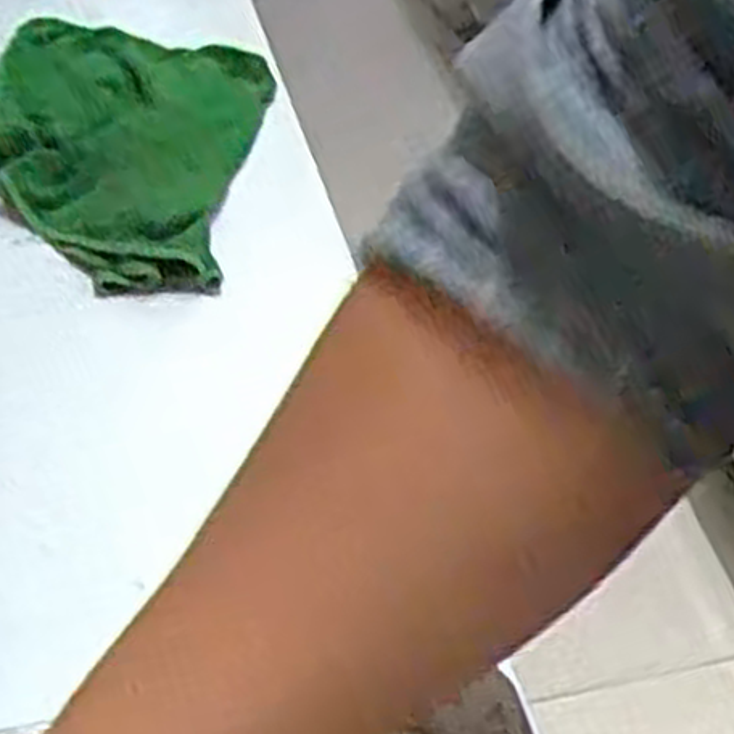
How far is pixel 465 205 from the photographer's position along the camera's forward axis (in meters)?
0.266

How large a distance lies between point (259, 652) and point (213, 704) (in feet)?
0.050

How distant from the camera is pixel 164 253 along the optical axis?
2.180 ft

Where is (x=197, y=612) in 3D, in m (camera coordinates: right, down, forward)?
(-0.039, 0.056, 0.289)

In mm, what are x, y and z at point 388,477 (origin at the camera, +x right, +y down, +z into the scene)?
(5, 24, 283)

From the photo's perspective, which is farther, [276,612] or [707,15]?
[276,612]

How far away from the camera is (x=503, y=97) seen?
271mm

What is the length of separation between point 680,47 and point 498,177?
4.2 centimetres

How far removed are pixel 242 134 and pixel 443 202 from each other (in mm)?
510

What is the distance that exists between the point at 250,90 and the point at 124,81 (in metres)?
0.074

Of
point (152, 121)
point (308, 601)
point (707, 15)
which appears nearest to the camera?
point (707, 15)

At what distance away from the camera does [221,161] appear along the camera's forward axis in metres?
0.760

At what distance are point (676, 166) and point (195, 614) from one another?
0.465 feet

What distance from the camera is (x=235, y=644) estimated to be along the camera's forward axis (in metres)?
0.284

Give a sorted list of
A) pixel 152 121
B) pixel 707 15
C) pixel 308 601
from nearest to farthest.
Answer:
pixel 707 15 < pixel 308 601 < pixel 152 121

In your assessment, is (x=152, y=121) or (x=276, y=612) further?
(x=152, y=121)

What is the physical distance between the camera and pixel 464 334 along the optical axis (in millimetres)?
263

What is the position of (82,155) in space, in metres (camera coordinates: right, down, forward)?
(-0.159, -0.118, 0.731)

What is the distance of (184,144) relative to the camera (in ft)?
2.453

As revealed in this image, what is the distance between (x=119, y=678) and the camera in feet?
0.934

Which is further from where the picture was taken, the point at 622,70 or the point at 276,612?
the point at 276,612

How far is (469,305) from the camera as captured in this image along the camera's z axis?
0.262 meters

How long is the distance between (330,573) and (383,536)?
0.048 ft
